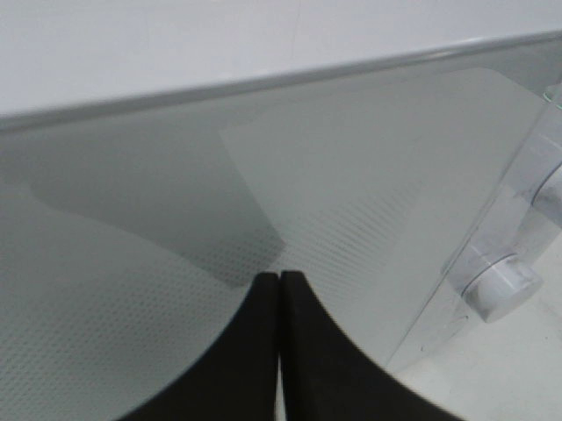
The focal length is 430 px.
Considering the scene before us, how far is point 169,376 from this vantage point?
0.484 ft

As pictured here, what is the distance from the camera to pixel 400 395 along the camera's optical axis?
0.211ft

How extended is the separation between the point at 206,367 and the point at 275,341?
0.02 meters

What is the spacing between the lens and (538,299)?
1.230 ft

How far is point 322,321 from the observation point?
0.09 m

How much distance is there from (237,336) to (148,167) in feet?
0.13

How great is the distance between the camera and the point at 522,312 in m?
0.36

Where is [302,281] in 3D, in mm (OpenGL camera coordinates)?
(6, -23, -110)

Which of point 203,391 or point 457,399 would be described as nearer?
point 203,391

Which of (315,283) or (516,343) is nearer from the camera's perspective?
(315,283)

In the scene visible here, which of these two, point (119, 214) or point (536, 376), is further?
point (536, 376)

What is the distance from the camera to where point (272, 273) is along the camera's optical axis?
0.12 meters

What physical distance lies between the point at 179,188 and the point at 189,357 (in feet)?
0.24

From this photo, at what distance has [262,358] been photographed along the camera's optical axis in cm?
7.7

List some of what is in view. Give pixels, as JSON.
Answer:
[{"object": "door glass", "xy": [351, 174]}]

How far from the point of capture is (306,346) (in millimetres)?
80

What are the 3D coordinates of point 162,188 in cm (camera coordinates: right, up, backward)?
(-2.6, 0.1, -9.7)
